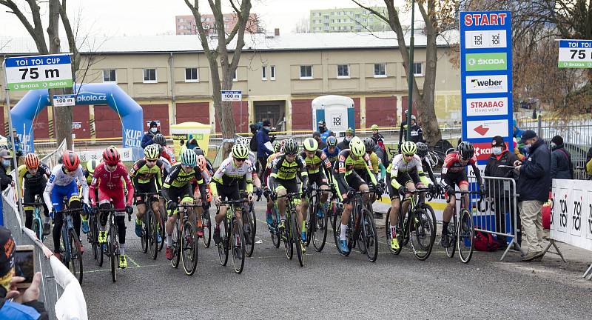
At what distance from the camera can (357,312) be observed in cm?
780

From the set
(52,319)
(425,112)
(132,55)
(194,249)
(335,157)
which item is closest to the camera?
(52,319)

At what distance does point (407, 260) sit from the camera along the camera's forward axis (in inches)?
428

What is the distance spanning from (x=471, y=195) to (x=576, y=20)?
12.4 metres

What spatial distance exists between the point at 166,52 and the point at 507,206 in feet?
154

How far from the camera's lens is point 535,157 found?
10586mm

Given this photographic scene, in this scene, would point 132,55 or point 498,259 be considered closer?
point 498,259

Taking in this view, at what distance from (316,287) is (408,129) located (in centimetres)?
1199

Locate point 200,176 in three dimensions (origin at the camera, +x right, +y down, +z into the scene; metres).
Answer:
(-1.47, 0.26, 10.83)

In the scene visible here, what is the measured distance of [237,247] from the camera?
10.2 metres

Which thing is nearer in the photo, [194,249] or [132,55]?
[194,249]

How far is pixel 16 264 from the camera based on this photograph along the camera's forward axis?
4.91 meters

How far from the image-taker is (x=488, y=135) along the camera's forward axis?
41.1 feet

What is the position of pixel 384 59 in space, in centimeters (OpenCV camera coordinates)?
(720, -816, 5700)

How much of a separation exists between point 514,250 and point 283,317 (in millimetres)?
5419

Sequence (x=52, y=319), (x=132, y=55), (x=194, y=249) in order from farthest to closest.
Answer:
1. (x=132, y=55)
2. (x=194, y=249)
3. (x=52, y=319)

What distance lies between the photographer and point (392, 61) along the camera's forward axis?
187ft

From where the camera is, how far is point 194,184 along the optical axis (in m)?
11.7

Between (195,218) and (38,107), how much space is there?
20720 millimetres

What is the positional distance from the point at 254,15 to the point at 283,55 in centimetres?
2491

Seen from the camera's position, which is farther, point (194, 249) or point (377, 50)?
point (377, 50)

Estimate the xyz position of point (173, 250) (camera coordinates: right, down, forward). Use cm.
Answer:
(-188, 138, 1074)

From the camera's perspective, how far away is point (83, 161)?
29266mm
